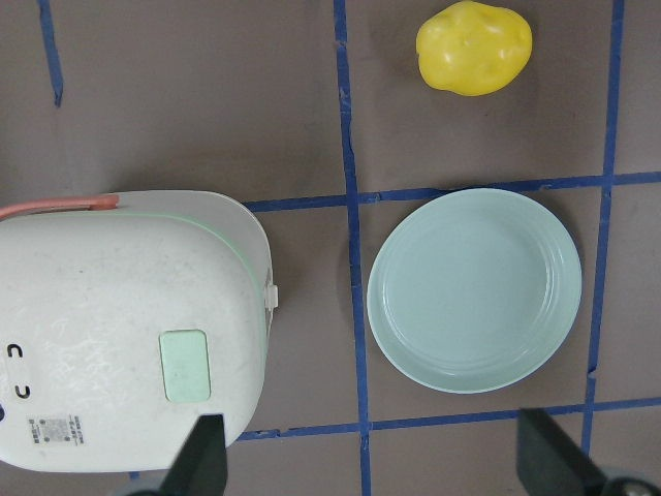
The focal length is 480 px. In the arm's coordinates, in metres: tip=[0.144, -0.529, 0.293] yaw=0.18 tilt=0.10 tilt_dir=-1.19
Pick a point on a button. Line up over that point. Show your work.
Button: pixel (187, 364)
Spot straight below the gripper: (339, 248)
Gap right in the picture ≈ -0.092 m
Gap up in the picture ≈ -0.028 m
Picture right, in the arm's axes = (cos(yaw), sin(yaw)) = (cos(0.18), sin(0.18)) = (0.984, 0.179)
Picture up, in the arm's axes = (-sin(yaw), cos(yaw)) = (-0.179, 0.984)
Move = gap right × picture right + gap up × picture up = -0.092 × (0.984, 0.179) + (-0.028) × (-0.179, 0.984) = (-0.086, -0.044) m
Target = tip + move = (0.144, -0.529) + (-0.086, -0.044) = (0.058, -0.573) m
Length of the move = √((-0.086)² + (-0.044)²) = 0.097 m
Lined up before the move (within 0.02 m)? 0.097 ≥ 0.02, so no
